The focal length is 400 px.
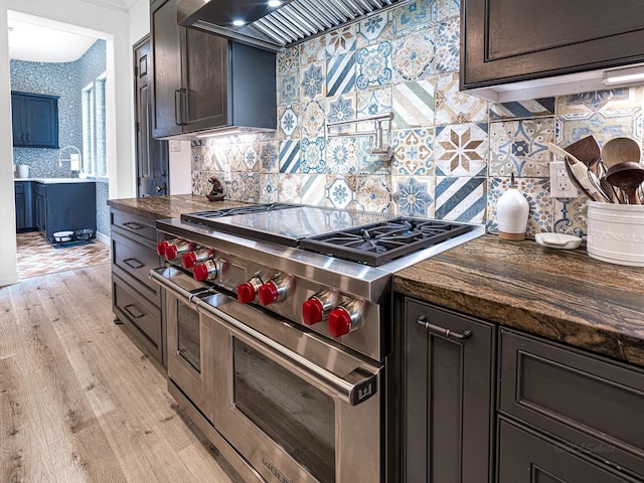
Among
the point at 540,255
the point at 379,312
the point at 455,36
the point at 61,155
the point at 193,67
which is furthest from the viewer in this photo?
the point at 61,155

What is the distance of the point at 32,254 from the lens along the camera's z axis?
206 inches

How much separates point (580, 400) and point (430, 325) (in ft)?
0.92

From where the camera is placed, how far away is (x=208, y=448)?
5.41ft

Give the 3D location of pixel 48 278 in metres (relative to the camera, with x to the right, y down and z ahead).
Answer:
(-2.76, 0.37, 4.07)

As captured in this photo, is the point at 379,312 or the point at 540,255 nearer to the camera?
the point at 379,312

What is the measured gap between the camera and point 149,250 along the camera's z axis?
214cm

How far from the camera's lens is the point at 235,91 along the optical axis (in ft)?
6.77

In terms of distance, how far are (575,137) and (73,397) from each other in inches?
94.6

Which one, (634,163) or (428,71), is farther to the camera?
(428,71)

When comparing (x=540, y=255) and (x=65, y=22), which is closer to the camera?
(x=540, y=255)

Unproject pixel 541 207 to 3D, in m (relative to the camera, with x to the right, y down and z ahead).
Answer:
(0.70, -0.11, 1.27)

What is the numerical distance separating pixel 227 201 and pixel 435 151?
1.49m

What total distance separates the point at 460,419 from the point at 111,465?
1.40 meters

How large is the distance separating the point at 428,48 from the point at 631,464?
1397 millimetres

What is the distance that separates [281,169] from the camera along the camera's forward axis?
89.5 inches

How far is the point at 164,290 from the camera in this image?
1.99 meters

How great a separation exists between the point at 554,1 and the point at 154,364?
7.96 ft

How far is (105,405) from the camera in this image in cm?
195

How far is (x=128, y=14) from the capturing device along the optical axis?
14.2ft

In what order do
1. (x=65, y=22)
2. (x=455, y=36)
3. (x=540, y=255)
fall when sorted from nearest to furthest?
1. (x=540, y=255)
2. (x=455, y=36)
3. (x=65, y=22)

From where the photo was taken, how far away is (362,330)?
93 centimetres

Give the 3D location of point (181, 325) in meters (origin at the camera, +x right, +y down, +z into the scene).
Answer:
(-0.62, 0.37, 1.78)
